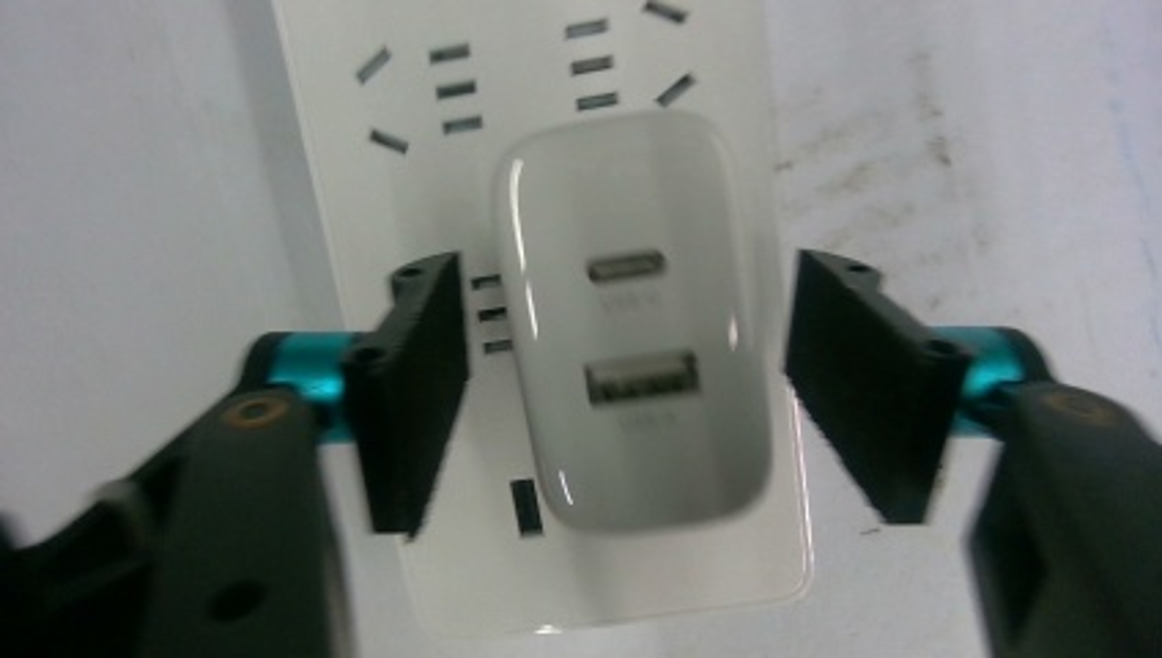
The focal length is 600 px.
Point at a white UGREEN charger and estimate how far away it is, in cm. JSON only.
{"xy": [634, 333], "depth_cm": 10.6}
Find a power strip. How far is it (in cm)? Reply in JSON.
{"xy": [428, 78], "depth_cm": 10.9}
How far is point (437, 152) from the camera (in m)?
0.111
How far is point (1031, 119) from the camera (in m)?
0.134
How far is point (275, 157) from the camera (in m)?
0.142
